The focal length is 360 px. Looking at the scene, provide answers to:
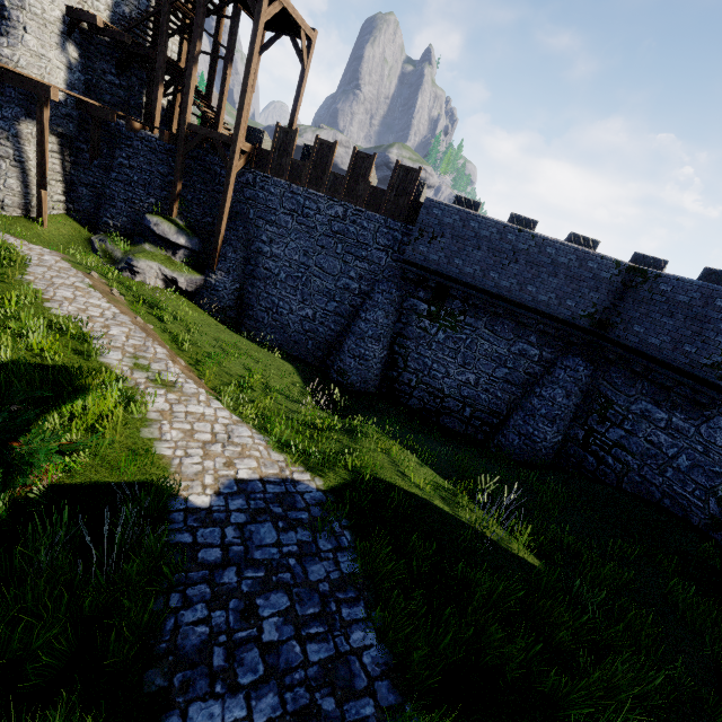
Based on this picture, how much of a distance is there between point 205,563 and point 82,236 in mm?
20153

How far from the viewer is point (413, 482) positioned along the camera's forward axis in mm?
8586

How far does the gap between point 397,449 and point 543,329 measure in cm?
857

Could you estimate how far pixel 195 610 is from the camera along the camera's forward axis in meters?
4.44

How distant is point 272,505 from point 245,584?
147 cm

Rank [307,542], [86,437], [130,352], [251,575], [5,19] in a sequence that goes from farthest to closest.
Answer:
[5,19]
[130,352]
[86,437]
[307,542]
[251,575]

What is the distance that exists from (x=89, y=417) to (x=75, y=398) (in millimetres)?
497

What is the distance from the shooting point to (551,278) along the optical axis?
1375 centimetres

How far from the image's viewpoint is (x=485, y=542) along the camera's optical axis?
699 cm

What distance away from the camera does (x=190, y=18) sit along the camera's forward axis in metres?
17.2

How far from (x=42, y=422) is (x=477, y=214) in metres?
14.4

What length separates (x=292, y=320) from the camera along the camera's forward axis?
18609mm

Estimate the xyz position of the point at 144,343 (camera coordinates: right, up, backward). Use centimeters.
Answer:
(-594, 48, -993)

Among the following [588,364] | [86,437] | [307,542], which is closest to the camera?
[307,542]

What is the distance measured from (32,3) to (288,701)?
26.0m

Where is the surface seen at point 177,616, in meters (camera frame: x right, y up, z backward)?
(-2.20, -3.06, -4.32)

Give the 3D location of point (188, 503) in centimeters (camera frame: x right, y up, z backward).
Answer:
(-274, -227, -575)

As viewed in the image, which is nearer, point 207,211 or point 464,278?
point 464,278

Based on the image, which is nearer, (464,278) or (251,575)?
(251,575)

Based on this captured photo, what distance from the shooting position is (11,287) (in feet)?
33.3

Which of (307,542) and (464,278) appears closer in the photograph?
(307,542)

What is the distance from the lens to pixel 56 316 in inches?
348

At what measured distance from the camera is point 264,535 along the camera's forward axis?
5.70 meters
